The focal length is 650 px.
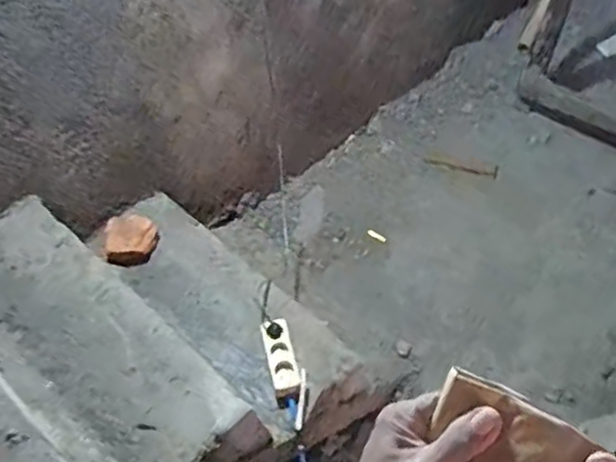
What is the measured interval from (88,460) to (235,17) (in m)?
1.054

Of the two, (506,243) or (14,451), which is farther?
(506,243)

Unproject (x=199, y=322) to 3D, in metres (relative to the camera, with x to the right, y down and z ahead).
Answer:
(-0.242, 0.207, 1.471)

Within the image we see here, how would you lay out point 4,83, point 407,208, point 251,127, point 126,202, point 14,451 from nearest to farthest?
point 14,451 < point 4,83 < point 126,202 < point 251,127 < point 407,208

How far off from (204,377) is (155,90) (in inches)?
28.77

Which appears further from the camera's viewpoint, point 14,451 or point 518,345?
point 518,345

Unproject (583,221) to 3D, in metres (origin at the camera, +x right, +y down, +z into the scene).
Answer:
(0.837, -0.029, 1.950)

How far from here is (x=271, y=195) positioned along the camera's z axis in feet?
6.670

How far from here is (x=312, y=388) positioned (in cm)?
132.0

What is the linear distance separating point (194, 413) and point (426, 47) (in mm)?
1646

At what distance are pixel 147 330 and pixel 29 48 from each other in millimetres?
574

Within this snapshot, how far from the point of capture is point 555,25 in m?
2.122

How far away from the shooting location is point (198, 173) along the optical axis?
1831 millimetres

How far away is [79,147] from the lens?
145.2 cm

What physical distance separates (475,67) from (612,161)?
605 mm

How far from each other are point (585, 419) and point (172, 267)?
1067 mm

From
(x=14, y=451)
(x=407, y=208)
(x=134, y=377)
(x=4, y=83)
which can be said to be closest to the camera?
(x=14, y=451)

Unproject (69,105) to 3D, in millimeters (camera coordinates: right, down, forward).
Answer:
(-488, -256, 1396)

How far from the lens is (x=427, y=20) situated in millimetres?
2233

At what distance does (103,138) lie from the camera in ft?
4.894

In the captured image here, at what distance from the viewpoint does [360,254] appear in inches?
77.01

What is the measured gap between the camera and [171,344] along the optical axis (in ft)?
3.907

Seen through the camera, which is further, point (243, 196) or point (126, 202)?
point (243, 196)
